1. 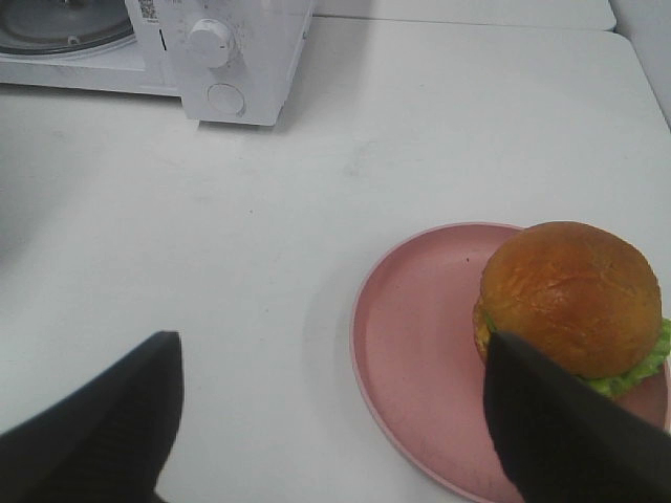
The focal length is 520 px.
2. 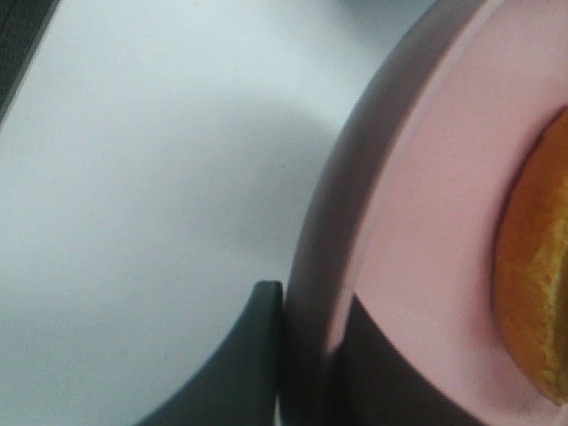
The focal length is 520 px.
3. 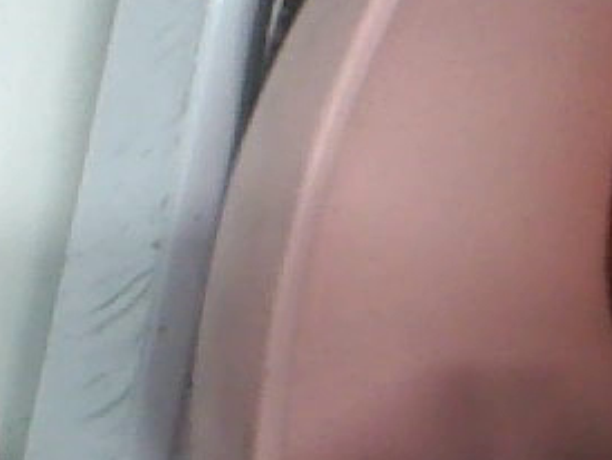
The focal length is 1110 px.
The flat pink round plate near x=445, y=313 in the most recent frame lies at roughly 17.3 cm from the camera.
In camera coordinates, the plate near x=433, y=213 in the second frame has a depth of 14.8 cm.
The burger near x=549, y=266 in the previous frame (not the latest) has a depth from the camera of 15.0 cm.
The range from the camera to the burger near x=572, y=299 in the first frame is 29.6 cm.
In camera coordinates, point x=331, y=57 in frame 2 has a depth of 31.9 cm.
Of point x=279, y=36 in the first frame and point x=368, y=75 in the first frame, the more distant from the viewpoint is point x=368, y=75 in the first frame.
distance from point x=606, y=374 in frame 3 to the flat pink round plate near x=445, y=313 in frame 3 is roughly 4.0 cm
